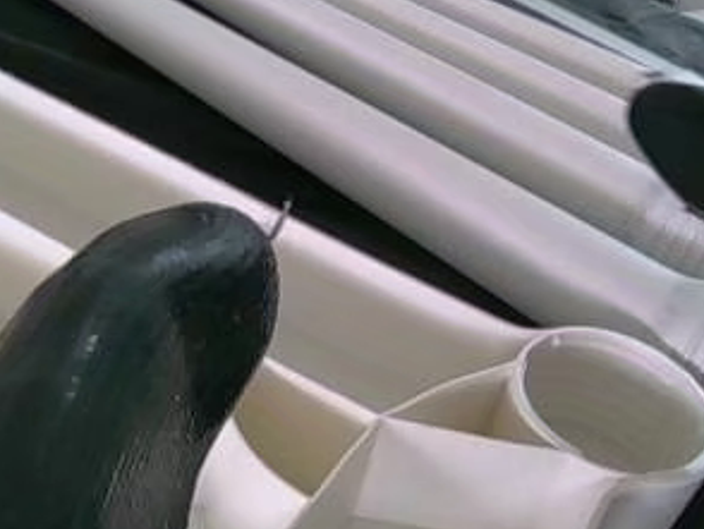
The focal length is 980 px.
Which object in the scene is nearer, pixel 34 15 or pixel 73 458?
pixel 73 458

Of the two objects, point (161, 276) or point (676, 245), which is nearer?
point (161, 276)

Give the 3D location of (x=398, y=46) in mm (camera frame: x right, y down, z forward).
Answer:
(21, -97, 425)

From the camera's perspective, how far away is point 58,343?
0.069m

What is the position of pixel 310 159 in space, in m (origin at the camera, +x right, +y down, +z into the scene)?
(-0.015, -0.040, 0.364)

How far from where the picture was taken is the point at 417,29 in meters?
0.455

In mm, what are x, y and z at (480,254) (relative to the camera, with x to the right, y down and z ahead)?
(42, -3, 320)

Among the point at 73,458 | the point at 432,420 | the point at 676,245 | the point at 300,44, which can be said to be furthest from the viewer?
the point at 300,44

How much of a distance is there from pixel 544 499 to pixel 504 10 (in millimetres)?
318

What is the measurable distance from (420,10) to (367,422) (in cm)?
28.3

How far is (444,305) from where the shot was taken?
27.1 centimetres

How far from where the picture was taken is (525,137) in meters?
0.376

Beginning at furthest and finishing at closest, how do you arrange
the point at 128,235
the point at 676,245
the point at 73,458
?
the point at 676,245 > the point at 128,235 > the point at 73,458

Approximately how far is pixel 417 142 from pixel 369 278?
0.099 m

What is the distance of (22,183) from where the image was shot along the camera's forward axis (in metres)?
0.301

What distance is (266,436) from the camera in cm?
23.3

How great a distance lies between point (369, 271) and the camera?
0.276m

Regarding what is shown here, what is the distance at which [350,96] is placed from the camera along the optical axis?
38.4cm

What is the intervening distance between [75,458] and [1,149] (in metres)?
0.264

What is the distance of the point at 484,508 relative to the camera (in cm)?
22.0
